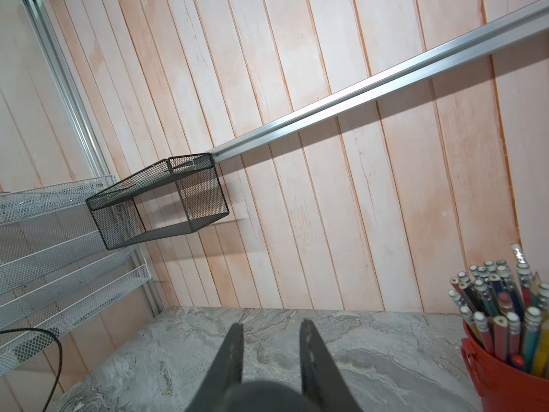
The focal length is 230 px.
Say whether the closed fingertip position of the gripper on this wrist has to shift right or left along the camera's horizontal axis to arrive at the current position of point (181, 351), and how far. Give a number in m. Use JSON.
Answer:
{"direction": "left", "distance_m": 0.219}

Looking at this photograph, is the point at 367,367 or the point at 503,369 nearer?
the point at 503,369

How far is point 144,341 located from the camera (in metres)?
0.639

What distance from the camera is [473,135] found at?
335mm

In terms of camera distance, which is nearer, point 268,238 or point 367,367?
point 367,367

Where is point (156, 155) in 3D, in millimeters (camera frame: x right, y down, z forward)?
(-325, -130, 633)

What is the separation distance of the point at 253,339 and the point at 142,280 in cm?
38.9

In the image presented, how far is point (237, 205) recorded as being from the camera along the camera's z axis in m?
0.560

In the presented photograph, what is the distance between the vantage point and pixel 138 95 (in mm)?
609

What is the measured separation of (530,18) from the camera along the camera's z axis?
0.257 metres

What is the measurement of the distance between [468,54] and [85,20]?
89.4cm

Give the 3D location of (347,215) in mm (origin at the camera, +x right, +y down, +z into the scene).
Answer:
(140, 16, 447)

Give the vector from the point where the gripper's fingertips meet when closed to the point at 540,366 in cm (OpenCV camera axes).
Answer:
(20.5, 6.5, 8.4)

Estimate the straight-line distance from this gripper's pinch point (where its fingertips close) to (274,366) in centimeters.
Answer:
39.2

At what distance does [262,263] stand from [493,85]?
50.5 cm

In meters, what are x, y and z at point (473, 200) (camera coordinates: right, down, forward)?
(0.305, -0.008, 0.353)

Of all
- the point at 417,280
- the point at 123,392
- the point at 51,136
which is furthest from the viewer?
the point at 51,136

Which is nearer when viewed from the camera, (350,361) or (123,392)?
(350,361)

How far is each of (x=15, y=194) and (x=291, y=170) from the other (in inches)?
23.29

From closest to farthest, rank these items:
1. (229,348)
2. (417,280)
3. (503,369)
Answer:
1. (229,348)
2. (503,369)
3. (417,280)

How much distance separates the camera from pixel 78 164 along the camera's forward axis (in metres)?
0.685

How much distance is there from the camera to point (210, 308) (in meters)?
0.689

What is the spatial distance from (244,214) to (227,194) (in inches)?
2.50

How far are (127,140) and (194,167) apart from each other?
370mm

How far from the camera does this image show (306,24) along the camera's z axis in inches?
15.58

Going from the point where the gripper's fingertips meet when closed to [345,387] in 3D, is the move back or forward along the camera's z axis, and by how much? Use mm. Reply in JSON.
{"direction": "back", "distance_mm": 32}

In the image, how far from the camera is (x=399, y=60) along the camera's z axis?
0.351 m
